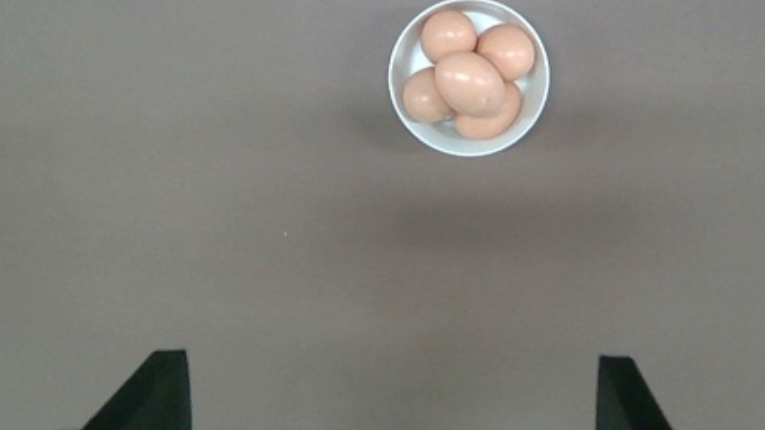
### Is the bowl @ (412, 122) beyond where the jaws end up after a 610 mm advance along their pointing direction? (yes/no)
no

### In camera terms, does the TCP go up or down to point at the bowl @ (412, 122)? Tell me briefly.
Up, in the image.

